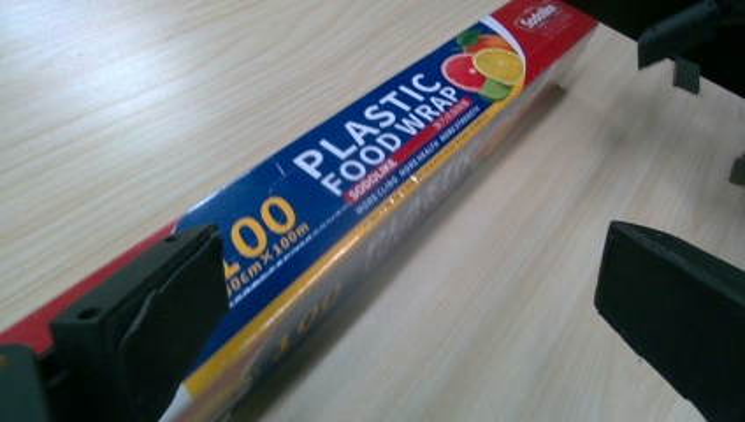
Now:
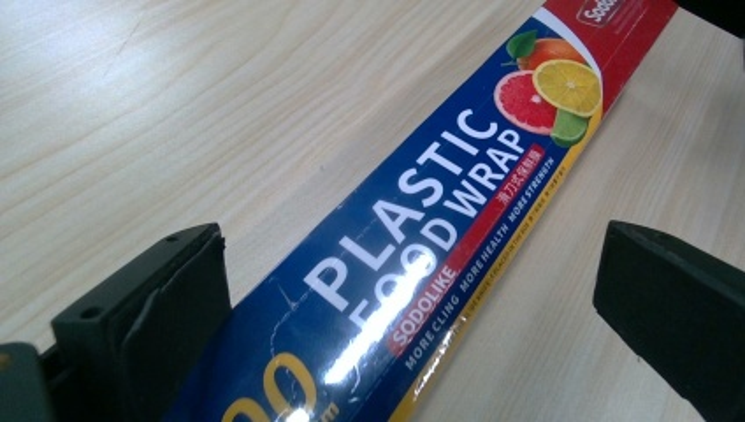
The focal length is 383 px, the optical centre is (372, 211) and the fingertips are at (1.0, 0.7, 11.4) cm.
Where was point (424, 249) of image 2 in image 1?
[377, 150]
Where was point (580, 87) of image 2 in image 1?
[507, 65]
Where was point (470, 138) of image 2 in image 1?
[419, 90]
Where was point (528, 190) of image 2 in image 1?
[456, 123]
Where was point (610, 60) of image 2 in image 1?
[534, 51]
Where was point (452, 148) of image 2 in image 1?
[405, 96]
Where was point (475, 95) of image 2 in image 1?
[428, 66]
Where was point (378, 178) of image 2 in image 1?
[351, 109]
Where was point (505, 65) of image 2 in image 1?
[453, 50]
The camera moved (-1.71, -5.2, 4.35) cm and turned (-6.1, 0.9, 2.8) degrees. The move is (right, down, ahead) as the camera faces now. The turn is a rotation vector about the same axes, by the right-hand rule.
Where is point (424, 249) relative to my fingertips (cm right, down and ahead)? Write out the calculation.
Match in image 1: (377, 150)
Lens distortion: small
Without the rotation = (377, 150) rotated by (6.1, -0.9, -2.8) degrees = (367, 107)
Disparity in y = 107 - 249 = -142 px
Pixels from centre = 107 - 211 = -104 px
Depth = (focal length * move down - pixels from centre * move ahead) / disparity = (383 * (-5.2) - (-104) * 4.35) / (-142) = (-1991.6 - (-452.4)) / (-142) = -1539.2 / (-142) = 10.8 cm
Right of the camera = (x - centre x) * depth / focal length = (424 - 372) * 10.8 / 383 = 1.5 cm
Down from the camera = (y - centre y) * depth / focal length = (249 - 211) * 10.8 / 383 = 1.1 cm
Offset = (right, down, depth) - fingertips = (1.5, 1.1, 10.8) - (1.0, 0.7, 11.4) = (0.5, 0.4, -0.6) cm
Would closing now pinch that exact spot? yes
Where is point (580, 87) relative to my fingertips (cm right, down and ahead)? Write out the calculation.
Match in image 1: (507, 65)
Lens distortion: small
Without the rotation = (507, 65) rotated by (6.1, -0.9, -2.8) degrees = (498, 10)
Disparity in x = 498 - 580 = -82 px
Pixels from centre = 498 - 372 = 126 px
Depth = (focal length * move right - pixels from centre * move ahead) / disparity = (383 * (-1.71) - 126 * 4.35) / (-82) = (-654.93 - 548.1) / (-82) = -1203.03 / (-82) = 14.7 cm
Right of the camera = (x - centre x) * depth / focal length = (580 - 372) * 14.7 / 383 = 8.0 cm
Down from the camera = (y - centre y) * depth / focal length = (87 - 211) * 14.7 / 383 = -4.8 cm
Offset = (right, down, depth) - fingertips = (8.0, -4.8, 14.7) - (1.0, 0.7, 11.4) = (7.0, -5.5, 3.3) cm
Would closing now pinch that exact spot? no
